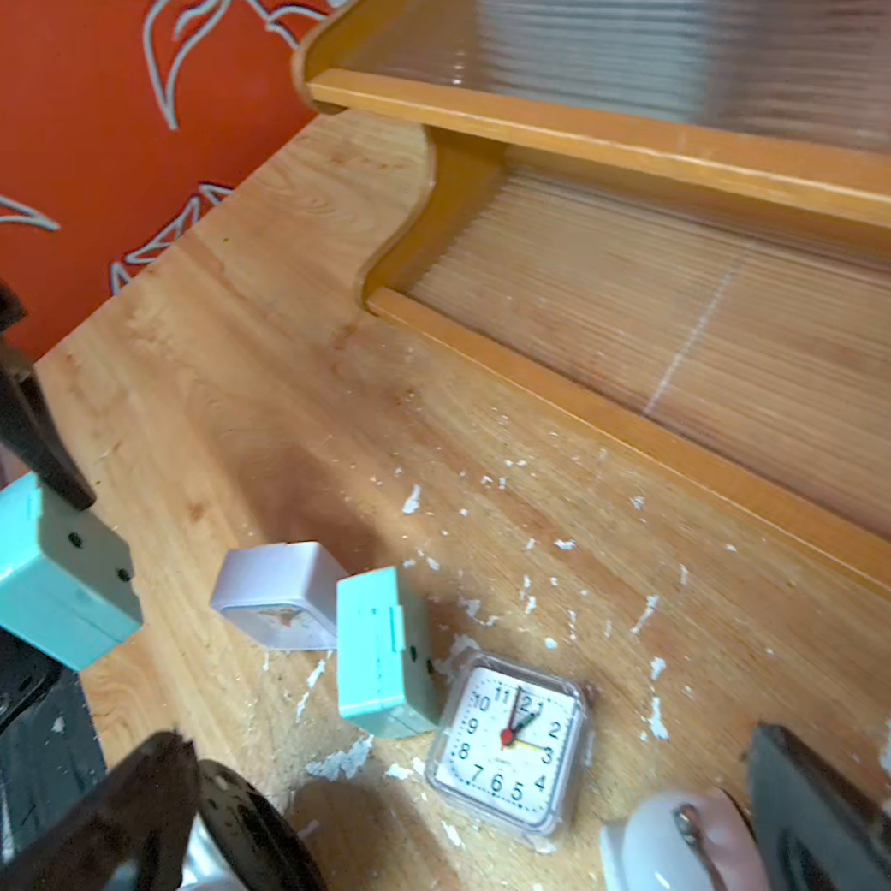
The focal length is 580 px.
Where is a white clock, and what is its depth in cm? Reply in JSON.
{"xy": [504, 764], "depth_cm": 25.1}
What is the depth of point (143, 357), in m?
0.56
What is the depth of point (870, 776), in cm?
22.6
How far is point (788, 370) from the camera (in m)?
0.33
